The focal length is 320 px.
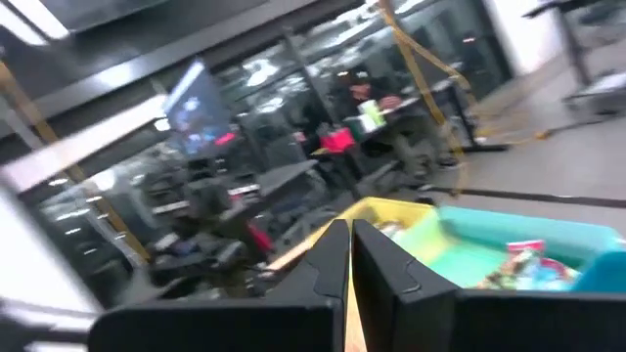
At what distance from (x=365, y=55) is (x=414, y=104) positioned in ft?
3.434

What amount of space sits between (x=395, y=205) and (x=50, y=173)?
3.397m

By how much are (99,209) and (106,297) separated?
896 millimetres

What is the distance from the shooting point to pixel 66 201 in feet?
9.656

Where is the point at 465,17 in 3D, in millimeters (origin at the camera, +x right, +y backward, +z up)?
(1958, -4249, 2160)

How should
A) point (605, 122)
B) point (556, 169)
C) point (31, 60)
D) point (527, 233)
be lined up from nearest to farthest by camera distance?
1. point (527, 233)
2. point (556, 169)
3. point (605, 122)
4. point (31, 60)

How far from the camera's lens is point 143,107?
3.089 m

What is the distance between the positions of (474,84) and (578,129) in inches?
84.09

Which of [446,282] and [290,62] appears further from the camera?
[290,62]

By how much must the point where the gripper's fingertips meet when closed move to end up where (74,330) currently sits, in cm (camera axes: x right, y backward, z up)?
(-46.2, -47.0, -26.3)

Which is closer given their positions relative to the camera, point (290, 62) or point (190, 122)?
point (190, 122)

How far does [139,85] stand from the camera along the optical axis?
307.4 cm

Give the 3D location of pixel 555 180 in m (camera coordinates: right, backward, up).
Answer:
(1.473, -1.972, -0.019)

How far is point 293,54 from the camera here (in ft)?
11.485

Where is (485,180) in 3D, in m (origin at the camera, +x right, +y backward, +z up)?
(1.276, -2.436, -0.024)

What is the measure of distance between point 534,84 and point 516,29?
0.949 m

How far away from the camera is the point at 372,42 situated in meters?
3.610

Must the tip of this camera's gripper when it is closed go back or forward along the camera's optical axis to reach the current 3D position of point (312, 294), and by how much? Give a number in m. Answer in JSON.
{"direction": "back", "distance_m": 0.050}

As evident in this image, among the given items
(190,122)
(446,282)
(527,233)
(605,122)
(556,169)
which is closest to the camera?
(446,282)

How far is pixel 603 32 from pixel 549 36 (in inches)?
38.72

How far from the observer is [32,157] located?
2801mm

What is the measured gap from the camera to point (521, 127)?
3.031 m

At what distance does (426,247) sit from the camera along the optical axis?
1.717 ft

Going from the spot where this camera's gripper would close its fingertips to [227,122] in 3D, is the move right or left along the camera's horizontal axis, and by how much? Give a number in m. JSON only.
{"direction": "left", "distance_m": 0.352}

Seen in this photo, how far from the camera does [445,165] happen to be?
3.118m

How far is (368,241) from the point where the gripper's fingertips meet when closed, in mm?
24

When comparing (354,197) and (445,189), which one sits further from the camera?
(354,197)
